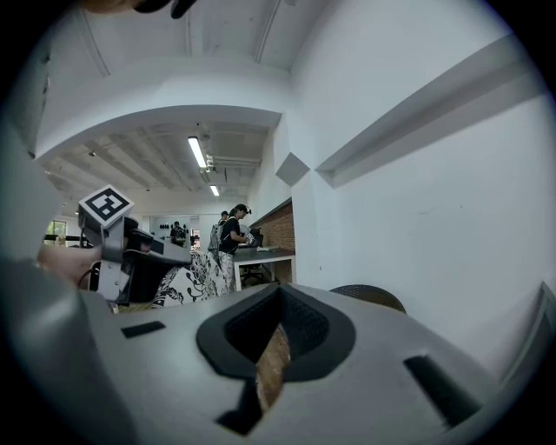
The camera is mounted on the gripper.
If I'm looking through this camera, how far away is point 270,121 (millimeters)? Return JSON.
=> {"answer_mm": 1115}
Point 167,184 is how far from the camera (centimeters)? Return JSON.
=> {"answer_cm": 449.6}
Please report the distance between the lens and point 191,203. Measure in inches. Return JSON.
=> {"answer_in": 197.6}
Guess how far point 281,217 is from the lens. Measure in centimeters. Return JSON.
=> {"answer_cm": 213.5}
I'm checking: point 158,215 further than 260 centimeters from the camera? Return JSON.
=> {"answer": true}
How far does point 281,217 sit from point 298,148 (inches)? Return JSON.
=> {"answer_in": 52.0}
